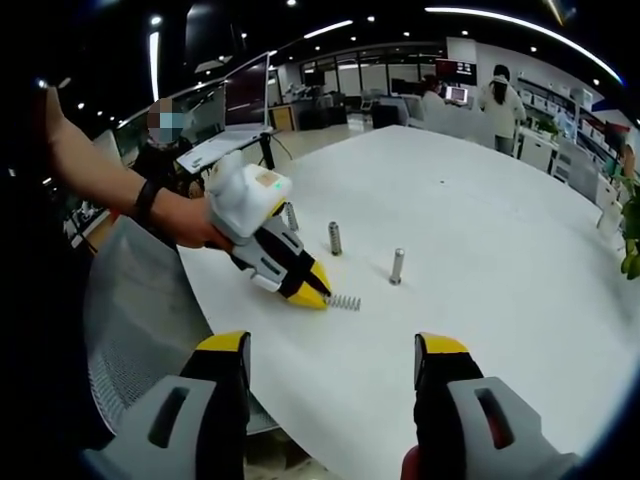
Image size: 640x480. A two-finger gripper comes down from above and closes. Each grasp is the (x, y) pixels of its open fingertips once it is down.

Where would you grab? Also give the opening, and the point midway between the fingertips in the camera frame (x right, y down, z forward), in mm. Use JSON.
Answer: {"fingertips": [[318, 246], [350, 234]], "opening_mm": 53, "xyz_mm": [11, -6, 321]}

